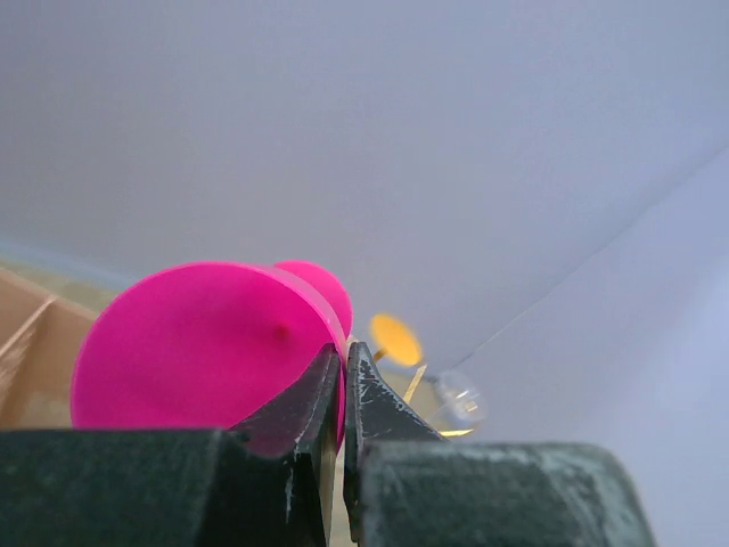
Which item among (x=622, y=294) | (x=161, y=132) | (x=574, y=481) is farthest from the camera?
(x=622, y=294)

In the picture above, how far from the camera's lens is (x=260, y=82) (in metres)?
0.591

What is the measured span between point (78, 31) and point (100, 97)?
0.252ft

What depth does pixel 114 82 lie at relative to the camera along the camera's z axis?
55.6cm

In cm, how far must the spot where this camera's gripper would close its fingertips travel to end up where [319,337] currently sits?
1.2

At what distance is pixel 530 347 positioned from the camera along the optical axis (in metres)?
1.026

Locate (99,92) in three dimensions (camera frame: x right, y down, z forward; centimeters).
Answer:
(-34.7, -23.6, 56.1)

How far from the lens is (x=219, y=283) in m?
0.144

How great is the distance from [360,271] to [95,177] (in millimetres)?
467

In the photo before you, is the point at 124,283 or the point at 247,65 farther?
the point at 124,283

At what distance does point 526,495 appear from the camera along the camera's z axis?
30 mm

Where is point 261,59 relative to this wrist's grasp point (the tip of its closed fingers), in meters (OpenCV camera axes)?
(-0.133, -0.307, 0.423)

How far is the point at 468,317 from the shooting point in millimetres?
1047

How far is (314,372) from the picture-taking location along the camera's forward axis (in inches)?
4.43

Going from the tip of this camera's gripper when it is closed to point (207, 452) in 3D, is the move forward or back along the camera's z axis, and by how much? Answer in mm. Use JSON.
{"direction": "back", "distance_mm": 116}

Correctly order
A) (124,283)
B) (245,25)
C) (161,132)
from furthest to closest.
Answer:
(124,283) → (161,132) → (245,25)

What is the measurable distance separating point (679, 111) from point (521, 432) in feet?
2.267

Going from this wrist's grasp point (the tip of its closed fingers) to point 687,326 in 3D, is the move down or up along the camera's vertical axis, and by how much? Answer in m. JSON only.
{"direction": "down", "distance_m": 0.063}

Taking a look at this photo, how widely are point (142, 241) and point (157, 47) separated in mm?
312

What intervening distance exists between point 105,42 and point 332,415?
0.611 meters

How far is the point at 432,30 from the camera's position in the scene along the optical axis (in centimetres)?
58.5

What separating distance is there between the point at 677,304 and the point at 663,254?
4.24 inches

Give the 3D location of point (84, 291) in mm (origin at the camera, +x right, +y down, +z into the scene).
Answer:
(-450, 22, 692)

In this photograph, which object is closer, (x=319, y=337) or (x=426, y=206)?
(x=319, y=337)

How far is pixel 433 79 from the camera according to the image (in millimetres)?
633

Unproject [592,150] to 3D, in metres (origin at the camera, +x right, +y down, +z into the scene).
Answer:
(0.393, -0.223, 0.775)

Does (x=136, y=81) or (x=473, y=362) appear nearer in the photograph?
(x=136, y=81)
